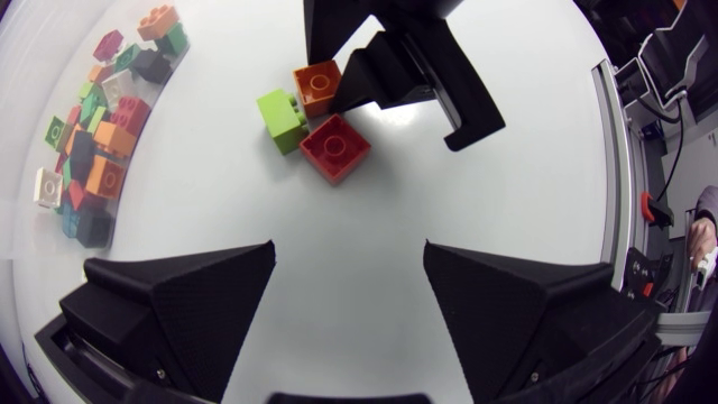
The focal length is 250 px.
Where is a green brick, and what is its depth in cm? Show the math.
Location: (285, 121)
Opposite edges: (267, 128), (299, 112)
Apparent size = sqrt((299 - 267)^2 + (128 - 112)^2) = 36 px
Physical size: about 2.2 cm
Depth = focal length * physical size / apparent size = 250 * 2.2 / 36 = 15.3 cm
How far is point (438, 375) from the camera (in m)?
0.141
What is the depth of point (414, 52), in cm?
9.4
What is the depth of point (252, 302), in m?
0.084
